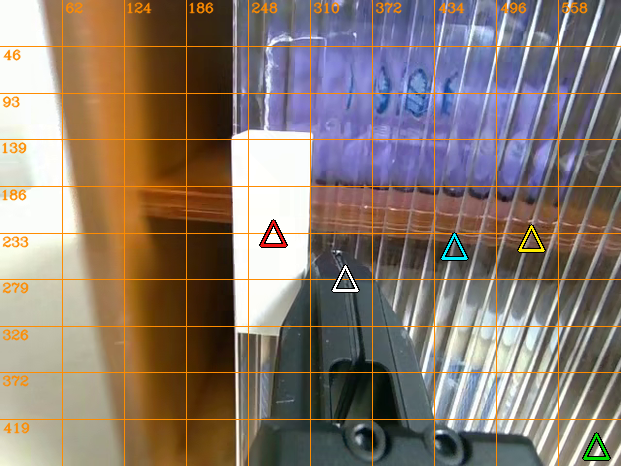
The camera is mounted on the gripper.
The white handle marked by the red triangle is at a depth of 0.095 metres.
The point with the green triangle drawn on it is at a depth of 0.150 metres.
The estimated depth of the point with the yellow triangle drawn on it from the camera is 0.118 metres.
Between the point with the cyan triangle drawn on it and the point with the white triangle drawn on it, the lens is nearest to the point with the white triangle drawn on it.
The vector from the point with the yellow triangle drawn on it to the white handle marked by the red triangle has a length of 0.082 metres.
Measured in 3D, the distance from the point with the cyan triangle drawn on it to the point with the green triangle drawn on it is 0.110 metres.
